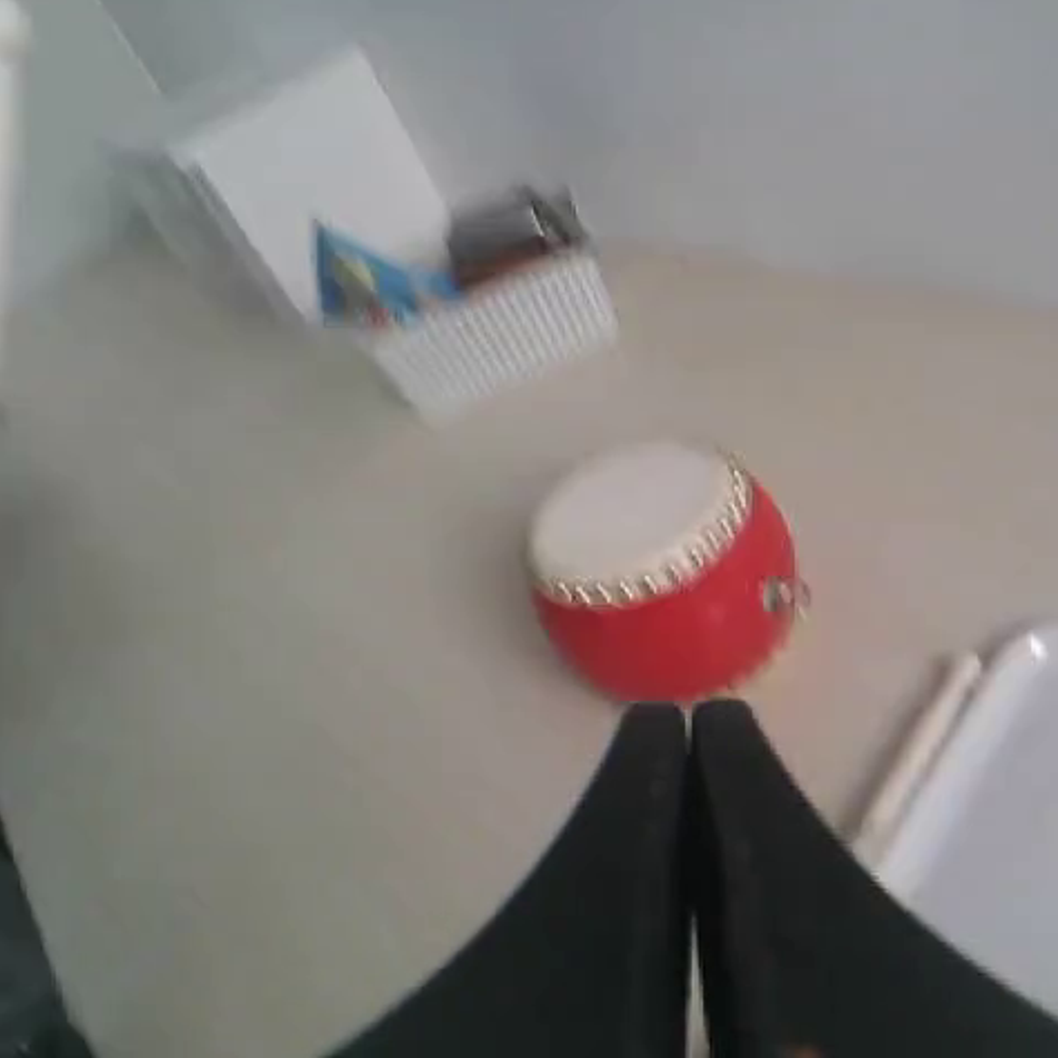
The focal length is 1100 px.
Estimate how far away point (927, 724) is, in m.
0.50
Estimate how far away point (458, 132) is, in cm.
117.6
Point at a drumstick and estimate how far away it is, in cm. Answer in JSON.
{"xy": [929, 733], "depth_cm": 49.8}
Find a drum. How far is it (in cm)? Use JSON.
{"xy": [670, 590], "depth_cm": 51.0}
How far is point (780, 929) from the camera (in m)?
0.07
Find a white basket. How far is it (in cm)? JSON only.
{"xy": [543, 315], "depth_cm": 91.7}
